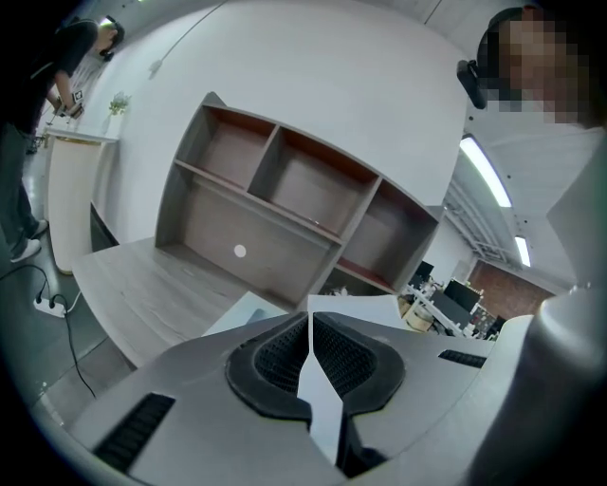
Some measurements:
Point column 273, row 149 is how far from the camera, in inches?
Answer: 14.3 inches
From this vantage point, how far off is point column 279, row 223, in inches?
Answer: 19.5 inches
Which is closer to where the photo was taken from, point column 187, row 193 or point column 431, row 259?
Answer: point column 187, row 193
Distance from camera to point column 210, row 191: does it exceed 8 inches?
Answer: yes
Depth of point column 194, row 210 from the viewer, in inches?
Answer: 19.5 inches
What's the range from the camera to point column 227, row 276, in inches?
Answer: 20.4 inches
